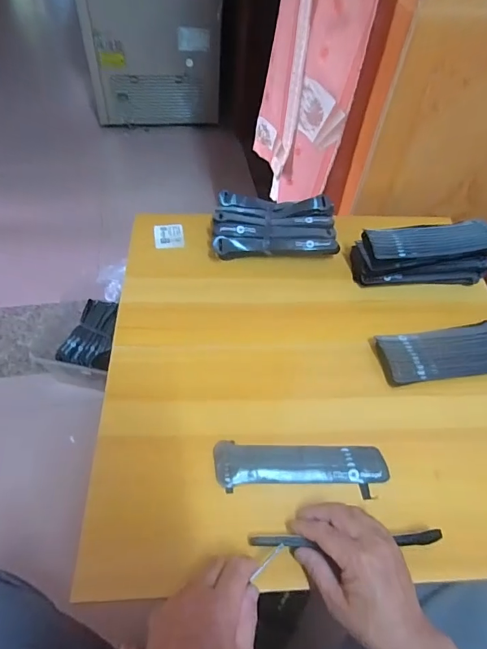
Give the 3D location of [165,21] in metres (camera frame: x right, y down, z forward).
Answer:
(-0.289, -1.121, 1.543)

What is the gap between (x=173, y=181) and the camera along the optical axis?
78.84 inches

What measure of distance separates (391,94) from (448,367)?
0.435 meters

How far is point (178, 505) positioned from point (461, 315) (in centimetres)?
52.2

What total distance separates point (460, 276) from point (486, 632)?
1.582ft

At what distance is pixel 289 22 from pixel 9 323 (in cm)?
103.1

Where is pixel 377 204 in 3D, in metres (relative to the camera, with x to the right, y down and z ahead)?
(0.265, -0.237, 0.824)

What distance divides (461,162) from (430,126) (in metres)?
0.119

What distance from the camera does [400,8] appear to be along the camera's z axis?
60.0cm

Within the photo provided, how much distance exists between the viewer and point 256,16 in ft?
4.606

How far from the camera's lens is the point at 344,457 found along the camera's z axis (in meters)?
0.499

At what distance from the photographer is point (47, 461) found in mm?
1009

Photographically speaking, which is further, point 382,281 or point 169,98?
point 169,98

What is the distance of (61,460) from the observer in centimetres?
100.2

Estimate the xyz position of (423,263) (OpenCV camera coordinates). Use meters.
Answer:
(0.284, -0.096, 0.658)

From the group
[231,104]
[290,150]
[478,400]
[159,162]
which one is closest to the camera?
[478,400]

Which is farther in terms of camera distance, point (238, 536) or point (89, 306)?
point (89, 306)

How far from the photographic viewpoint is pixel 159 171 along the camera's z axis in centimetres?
197.1

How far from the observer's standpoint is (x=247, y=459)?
0.489 metres

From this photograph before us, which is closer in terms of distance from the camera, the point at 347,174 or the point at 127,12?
the point at 347,174

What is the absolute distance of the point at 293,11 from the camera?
2.409 ft

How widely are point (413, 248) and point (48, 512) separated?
95.3 centimetres

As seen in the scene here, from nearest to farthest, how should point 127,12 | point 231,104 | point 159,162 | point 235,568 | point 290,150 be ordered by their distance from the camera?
point 235,568
point 290,150
point 127,12
point 231,104
point 159,162
